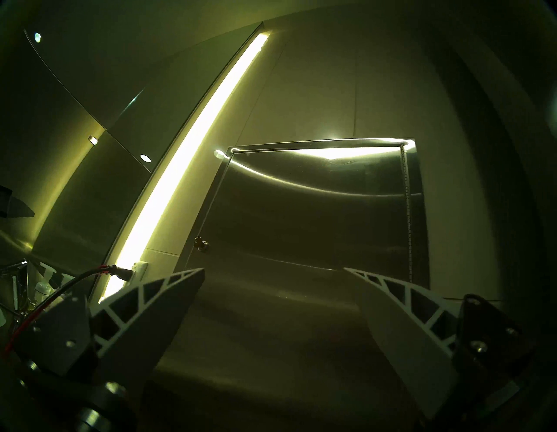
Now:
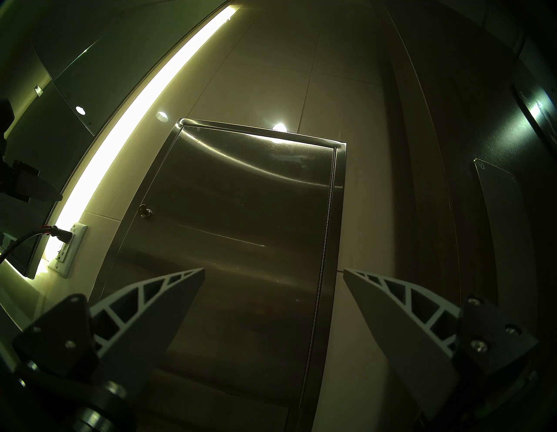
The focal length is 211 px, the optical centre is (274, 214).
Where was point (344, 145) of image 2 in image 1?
[411, 141]
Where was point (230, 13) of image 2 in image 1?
[263, 40]
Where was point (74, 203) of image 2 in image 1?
[133, 242]
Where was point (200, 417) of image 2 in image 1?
out of view
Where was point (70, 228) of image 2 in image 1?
[131, 266]
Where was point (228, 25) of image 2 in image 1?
[263, 51]
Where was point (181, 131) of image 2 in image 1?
[231, 160]
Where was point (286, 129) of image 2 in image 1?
[341, 136]
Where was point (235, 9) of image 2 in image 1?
[267, 35]
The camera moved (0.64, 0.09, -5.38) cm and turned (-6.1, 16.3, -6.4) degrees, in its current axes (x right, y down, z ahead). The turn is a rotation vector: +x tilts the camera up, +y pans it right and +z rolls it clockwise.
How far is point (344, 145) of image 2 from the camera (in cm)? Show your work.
Match in image 1: (411, 141)
Lens distortion: too large to triangulate
Depth by eye ≈ 49.2 cm
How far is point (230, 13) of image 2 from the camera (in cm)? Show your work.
Match in image 1: (263, 40)
Lens distortion: too large to triangulate
Depth by eye ≈ 87.2 cm
